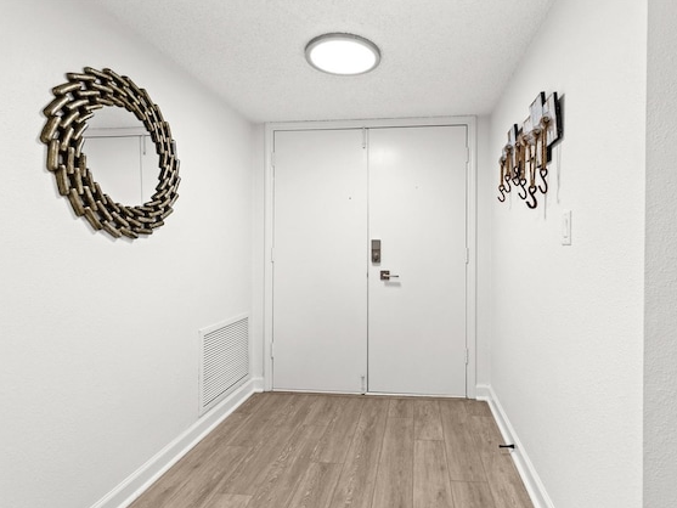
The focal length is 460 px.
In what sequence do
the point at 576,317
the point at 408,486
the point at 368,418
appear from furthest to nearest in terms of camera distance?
1. the point at 368,418
2. the point at 408,486
3. the point at 576,317

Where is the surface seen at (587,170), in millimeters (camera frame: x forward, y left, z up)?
(1528, -838, 280)

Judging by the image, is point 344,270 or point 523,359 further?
point 344,270

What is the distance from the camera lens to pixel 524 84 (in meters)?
2.43

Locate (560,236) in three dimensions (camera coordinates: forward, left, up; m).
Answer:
(1.80, -0.88, 0.07)

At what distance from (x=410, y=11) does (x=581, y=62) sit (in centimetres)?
80

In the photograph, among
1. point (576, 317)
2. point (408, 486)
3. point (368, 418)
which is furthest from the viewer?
point (368, 418)

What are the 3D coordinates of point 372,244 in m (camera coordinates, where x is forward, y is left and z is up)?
(3.73, -0.28, 0.07)

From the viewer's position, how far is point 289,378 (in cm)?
388

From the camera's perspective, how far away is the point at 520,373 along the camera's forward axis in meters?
2.50

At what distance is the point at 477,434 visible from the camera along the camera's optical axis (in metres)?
2.91

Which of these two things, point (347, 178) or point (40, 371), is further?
point (347, 178)

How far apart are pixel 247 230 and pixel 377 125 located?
1349 mm

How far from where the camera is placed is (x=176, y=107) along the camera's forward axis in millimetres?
2652

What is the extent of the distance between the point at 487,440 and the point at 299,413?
1.31 meters

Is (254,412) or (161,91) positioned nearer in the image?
(161,91)

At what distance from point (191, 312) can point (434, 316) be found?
6.10 feet

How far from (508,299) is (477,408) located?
1024 millimetres

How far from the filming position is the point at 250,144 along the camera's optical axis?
3862 mm

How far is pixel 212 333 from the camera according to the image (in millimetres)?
3110

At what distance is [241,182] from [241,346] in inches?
50.4

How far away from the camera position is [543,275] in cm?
205

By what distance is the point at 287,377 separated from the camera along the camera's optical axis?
389 centimetres
